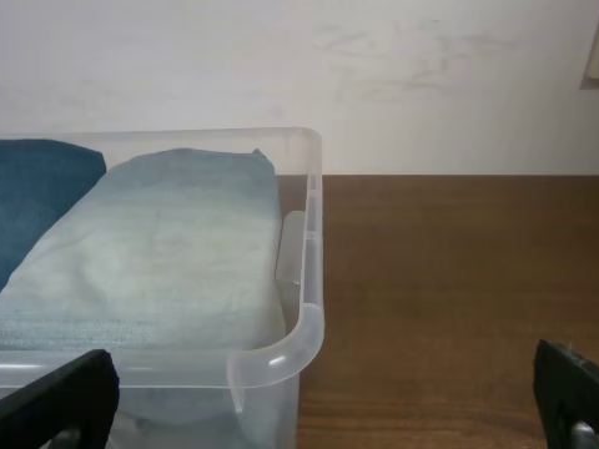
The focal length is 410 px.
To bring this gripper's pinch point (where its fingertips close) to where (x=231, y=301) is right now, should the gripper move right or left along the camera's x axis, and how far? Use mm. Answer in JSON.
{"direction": "left", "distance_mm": 41}

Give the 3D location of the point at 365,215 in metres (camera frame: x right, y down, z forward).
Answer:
(0.084, -0.012, 0.517)

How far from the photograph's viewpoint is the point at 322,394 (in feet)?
0.939

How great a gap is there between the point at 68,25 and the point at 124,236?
1.504 ft

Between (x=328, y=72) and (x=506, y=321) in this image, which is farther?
(x=328, y=72)

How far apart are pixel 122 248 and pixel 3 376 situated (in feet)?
0.361

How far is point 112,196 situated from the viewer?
294 mm

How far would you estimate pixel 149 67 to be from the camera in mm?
579

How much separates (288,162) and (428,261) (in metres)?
0.180

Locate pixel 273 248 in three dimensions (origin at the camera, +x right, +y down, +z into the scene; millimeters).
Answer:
(-17, 16, 272)

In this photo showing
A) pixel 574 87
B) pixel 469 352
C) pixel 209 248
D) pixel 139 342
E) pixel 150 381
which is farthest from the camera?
pixel 574 87

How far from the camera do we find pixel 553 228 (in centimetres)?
47.2

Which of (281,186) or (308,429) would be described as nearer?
(308,429)

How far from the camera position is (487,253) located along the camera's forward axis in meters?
0.432

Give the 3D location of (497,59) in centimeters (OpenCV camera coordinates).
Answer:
(26.8, -22.4, 53.9)

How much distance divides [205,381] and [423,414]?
183mm

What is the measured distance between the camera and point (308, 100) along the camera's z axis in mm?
585

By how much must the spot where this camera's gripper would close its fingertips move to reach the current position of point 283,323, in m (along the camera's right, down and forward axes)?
(-0.011, 0.022, 0.136)

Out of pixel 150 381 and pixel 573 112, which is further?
pixel 573 112

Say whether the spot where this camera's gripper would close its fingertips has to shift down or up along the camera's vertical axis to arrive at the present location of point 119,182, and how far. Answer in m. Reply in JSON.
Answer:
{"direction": "up", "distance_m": 0.066}

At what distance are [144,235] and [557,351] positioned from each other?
0.240 m

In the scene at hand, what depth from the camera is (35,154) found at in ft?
1.132

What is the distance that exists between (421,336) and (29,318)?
0.273 meters

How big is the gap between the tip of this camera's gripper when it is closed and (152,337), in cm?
15.1

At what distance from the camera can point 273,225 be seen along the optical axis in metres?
0.291

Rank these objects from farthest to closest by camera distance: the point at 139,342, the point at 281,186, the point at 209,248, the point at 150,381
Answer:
the point at 281,186
the point at 209,248
the point at 139,342
the point at 150,381

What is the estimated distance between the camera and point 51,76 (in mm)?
595
